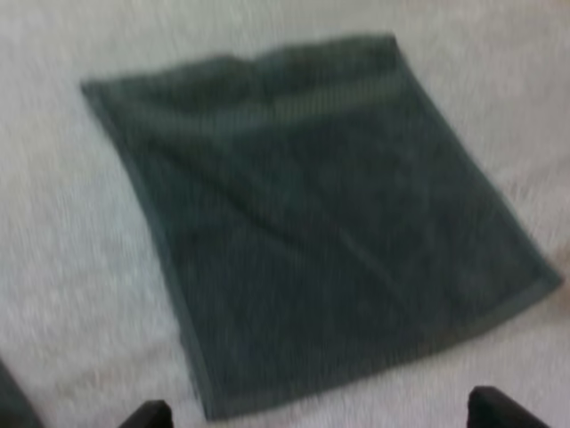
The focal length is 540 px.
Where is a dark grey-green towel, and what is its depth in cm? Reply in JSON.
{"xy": [335, 242], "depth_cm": 37.4}
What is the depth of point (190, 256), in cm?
34.9
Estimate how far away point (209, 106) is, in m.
0.386
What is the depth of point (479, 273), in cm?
39.2
